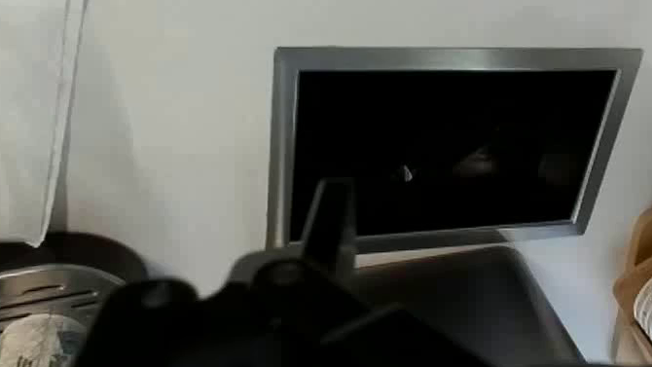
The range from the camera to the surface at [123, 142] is 49.4 centimeters.
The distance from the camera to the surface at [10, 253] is 51.0 centimeters.
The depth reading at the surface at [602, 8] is 49.5 centimeters.
